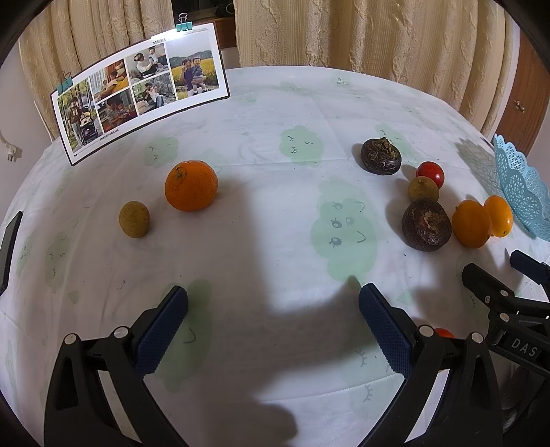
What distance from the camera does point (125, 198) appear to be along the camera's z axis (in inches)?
6.38

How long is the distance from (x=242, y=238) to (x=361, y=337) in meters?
0.094

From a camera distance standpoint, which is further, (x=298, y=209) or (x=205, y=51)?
(x=205, y=51)

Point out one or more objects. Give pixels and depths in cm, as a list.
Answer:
- small brown-green fruit (134, 219): 12.5 cm
- round table (275, 113): 23.9 cm
- photo collage card (138, 89): 21.6 cm
- orange mandarin (191, 186): 12.9 cm

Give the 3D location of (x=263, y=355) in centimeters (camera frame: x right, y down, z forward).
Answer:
(-0.5, 6.5, 9.3)

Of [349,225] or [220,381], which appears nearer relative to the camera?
[220,381]

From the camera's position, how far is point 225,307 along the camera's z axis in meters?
0.108

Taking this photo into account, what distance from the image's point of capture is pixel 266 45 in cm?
44.7

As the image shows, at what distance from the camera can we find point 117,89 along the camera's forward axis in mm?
199

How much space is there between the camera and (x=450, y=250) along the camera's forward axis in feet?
0.401

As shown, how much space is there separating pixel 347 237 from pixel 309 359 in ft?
0.260

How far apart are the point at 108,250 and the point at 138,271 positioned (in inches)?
1.64

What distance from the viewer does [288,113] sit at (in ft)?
0.784

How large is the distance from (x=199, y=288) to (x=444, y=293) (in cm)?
16.2

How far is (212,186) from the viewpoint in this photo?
140 mm

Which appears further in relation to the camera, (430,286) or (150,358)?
(430,286)

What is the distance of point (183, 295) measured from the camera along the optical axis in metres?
0.102

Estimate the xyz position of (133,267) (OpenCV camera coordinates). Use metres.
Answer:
(-0.096, 0.028, 0.122)
